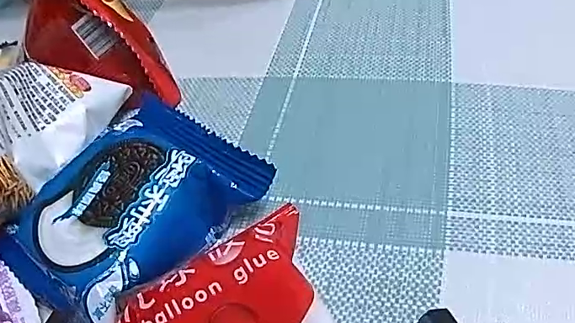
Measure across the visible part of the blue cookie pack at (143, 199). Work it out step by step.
Real size: about 7.9 cm
Opposite edges: (48, 302), (208, 131)
Size in pixels = sqrt((208 - 48)^2 + (302 - 131)^2) = 234 px
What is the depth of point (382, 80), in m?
0.208
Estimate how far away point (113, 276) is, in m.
0.148
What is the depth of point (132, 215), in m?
0.156
